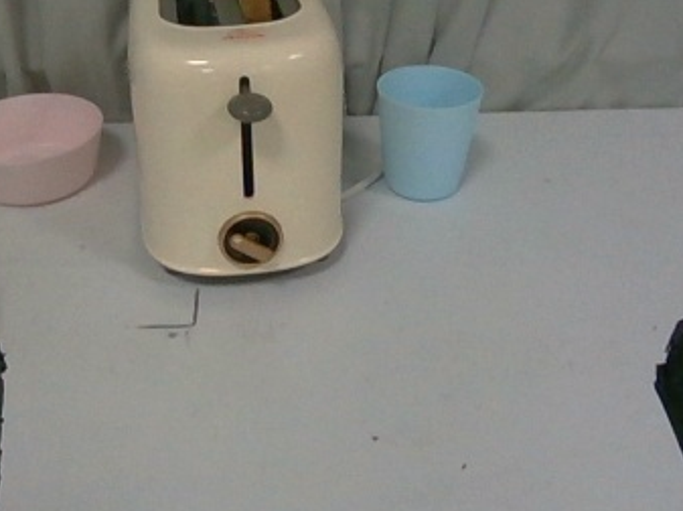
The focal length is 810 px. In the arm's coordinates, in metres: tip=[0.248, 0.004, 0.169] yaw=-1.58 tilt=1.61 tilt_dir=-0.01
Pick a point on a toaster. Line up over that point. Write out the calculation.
Toaster: pixel (238, 142)
Going straight down, the gripper lands: below the picture
Offset right in the picture: about -0.011 m
Offset up in the picture: about 0.343 m
Picture right, in the arm's axes = (cos(yaw), sin(yaw)) = (cos(-1.58), sin(-1.58)) = (-0.009, -1.000)
Picture up, in the arm's axes = (-sin(yaw), cos(yaw)) = (1.000, -0.009)
Move = offset right * picture right + offset up * picture up = -0.011 * (-0.009, -1.000) + 0.343 * (1.000, -0.009) = (0.343, 0.008) m
Target = tip + move = (0.248, 0.004) + (0.343, 0.008) = (0.591, 0.012) m
Length of the move = sqrt(0.343^2 + 0.008^2) = 0.343 m
Lined up already (within 0.02 m)? 0.343 >= 0.02, so no
